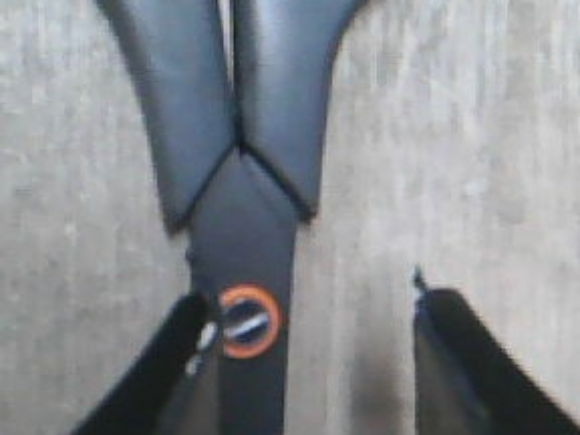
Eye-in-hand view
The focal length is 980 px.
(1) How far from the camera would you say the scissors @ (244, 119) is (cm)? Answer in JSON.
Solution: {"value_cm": 14.7}
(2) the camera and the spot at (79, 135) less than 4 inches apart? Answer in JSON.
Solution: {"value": false}
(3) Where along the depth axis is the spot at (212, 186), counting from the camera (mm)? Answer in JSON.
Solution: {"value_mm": 147}
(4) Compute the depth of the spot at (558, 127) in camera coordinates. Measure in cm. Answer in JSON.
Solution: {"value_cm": 17.3}
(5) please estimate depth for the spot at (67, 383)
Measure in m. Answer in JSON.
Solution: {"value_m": 0.152}
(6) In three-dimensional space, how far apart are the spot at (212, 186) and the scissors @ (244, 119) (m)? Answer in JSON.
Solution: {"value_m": 0.011}
